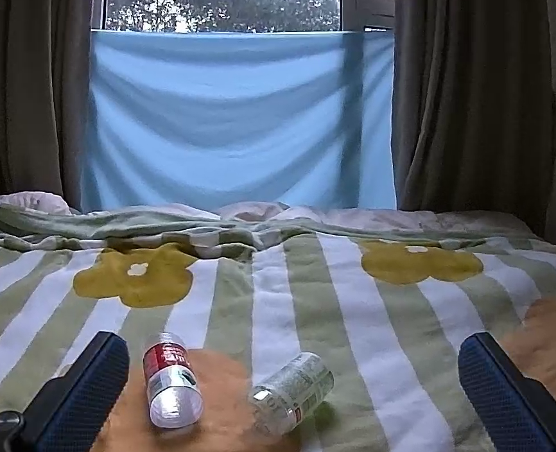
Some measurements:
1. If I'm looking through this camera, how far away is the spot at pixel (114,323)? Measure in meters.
Roughly 0.584 meters
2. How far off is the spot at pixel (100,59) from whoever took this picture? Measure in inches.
Roughly 45.1 inches
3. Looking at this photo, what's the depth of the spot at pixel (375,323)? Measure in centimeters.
Roughly 57.8 centimeters
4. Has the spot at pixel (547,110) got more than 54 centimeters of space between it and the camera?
Yes
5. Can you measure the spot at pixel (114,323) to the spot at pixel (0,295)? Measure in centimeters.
Roughly 25.2 centimeters
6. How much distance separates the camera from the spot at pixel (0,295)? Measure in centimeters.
Roughly 58.9 centimeters
